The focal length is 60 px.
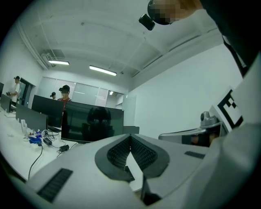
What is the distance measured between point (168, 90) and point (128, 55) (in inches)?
87.75

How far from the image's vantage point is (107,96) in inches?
117.83

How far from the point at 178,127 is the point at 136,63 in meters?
3.099

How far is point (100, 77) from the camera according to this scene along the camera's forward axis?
286.3cm

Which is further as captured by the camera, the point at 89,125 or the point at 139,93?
the point at 139,93

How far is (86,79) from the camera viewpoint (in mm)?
2512

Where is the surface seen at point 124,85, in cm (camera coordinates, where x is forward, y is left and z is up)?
(347.2, 35.9, 110.9)

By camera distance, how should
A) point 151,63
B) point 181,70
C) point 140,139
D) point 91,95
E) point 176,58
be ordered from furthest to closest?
1. point 91,95
2. point 151,63
3. point 176,58
4. point 181,70
5. point 140,139

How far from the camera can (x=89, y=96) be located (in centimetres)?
258.7

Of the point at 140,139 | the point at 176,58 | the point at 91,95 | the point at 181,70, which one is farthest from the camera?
the point at 91,95

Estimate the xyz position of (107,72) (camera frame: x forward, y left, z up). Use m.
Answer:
(2.351, 0.969, 1.327)

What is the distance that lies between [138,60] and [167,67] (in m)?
1.495

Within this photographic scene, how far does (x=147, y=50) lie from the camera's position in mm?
1928

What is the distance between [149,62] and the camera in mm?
2439

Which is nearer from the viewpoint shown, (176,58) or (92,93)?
(176,58)

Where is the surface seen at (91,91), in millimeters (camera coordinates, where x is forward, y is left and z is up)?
(2636, 1863, 621)

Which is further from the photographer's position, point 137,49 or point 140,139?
point 137,49

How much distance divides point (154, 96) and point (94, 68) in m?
2.492

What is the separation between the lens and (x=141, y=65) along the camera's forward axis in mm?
2845

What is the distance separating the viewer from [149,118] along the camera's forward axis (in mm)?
1818

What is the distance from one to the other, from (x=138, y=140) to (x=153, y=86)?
83.27 inches

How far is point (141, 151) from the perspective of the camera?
0.072m

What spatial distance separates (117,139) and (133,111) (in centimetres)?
262.5
